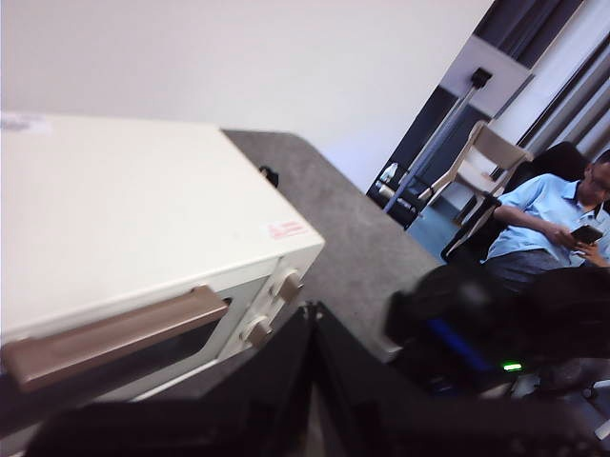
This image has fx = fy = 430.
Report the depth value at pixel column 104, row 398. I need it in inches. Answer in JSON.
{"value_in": 14.1}
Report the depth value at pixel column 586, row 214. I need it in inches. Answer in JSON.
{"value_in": 73.7}
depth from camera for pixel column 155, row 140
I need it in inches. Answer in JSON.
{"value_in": 16.4}
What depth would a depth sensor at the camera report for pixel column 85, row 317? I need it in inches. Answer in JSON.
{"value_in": 9.9}
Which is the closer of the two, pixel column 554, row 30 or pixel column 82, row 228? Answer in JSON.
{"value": "pixel column 82, row 228"}
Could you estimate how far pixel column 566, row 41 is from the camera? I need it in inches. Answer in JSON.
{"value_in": 95.1}
